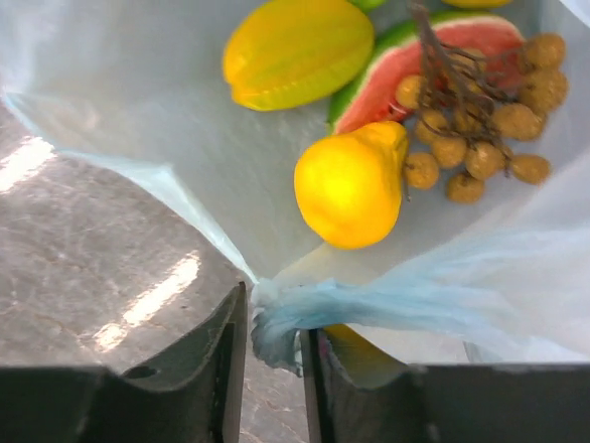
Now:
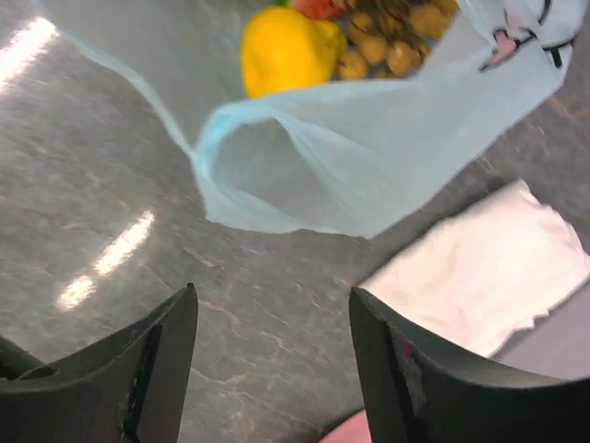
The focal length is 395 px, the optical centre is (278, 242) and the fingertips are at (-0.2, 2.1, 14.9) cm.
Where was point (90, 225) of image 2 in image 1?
[105, 334]
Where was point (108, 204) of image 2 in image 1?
[126, 314]
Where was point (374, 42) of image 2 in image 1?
[450, 144]
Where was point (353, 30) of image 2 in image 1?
[423, 129]
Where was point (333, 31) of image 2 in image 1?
[399, 135]
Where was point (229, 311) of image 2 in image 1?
[253, 435]
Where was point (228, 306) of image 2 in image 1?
[253, 429]
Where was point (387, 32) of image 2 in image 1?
[465, 132]
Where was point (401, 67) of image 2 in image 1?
[484, 171]
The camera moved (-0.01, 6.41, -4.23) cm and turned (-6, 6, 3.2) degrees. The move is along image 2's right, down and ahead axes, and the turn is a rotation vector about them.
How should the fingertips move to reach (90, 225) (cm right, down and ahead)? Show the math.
Match in image 1: (105, 334)
Lens distortion: small
Without the rotation = (105, 334) rotated by (6, -6, -3.2) degrees = (62, 306)
Shift in y = 306 - 225 = 81 px
Pixels from centre = 306 - 242 = 64 px
Depth = (focal length * move down - pixels from centre * move ahead) / shift = (395 * 6.41 - 64 * (-4.23)) / 81 = (2531.95 - (-270.72)) / 81 = 2802.67 / 81 = 34.6 cm
Right of the camera = (x - centre x) * depth / focal length = (90 - 278) * 34.6 / 395 = -16.5 cm
Down from the camera = (y - centre y) * depth / focal length = (225 - 242) * 34.6 / 395 = -1.5 cm
From the fingertips = (right, down, depth) - fingertips = (-16.5, -1.5, 34.6) - (-0.2, 2.1, 14.9) = (-16.3, -3.6, 19.7) cm
Would the fingertips close on that exact spot? no
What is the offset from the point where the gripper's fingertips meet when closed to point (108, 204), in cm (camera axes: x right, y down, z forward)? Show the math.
Match in image 1: (126, 314)
Lens distortion: small
Without the rotation = (126, 314) rotated by (6, -6, -3.2) degrees = (82, 284)
Shift in y = 284 - 204 = 80 px
Pixels from centre = 284 - 242 = 42 px
Depth = (focal length * move down - pixels from centre * move ahead) / shift = (395 * 6.41 - 42 * (-4.23)) / 80 = (2531.95 - (-177.66)) / 80 = 2709.61 / 80 = 33.9 cm
Right of the camera = (x - centre x) * depth / focal length = (108 - 278) * 33.9 / 395 = -14.6 cm
Down from the camera = (y - centre y) * depth / focal length = (204 - 242) * 33.9 / 395 = -3.3 cm
From the fingertips = (right, down, depth) - fingertips = (-14.6, -3.3, 33.9) - (-0.2, 2.1, 14.9) = (-14.4, -5.4, 19.0) cm
Would the fingertips close on that exact spot? no
